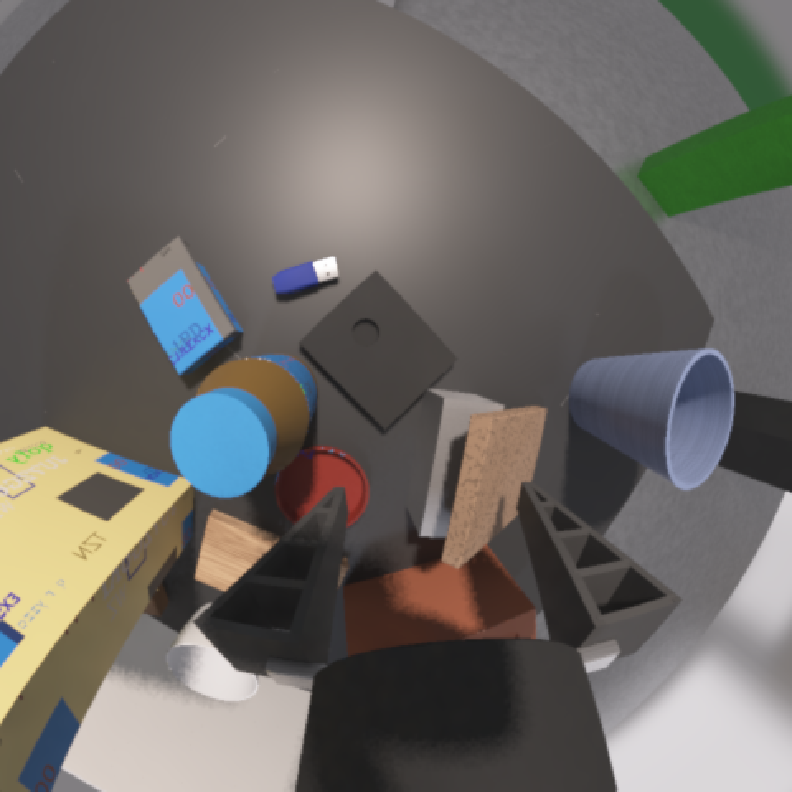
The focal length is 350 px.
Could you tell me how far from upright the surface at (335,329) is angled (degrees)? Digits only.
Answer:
90
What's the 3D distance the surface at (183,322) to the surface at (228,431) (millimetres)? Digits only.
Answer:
118
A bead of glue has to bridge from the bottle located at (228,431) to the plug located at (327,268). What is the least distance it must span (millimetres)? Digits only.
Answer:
34
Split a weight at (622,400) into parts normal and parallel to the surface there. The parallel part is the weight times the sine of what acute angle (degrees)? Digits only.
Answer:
83
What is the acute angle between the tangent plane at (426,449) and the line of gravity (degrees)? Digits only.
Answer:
0
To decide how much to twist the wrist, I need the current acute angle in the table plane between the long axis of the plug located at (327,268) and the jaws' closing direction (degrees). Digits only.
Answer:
15
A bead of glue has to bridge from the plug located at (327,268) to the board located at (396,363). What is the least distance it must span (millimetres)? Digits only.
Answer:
12
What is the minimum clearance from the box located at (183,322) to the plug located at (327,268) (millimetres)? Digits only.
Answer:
29
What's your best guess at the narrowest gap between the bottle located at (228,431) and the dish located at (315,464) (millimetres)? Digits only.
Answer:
12
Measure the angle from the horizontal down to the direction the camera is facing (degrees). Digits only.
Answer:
77
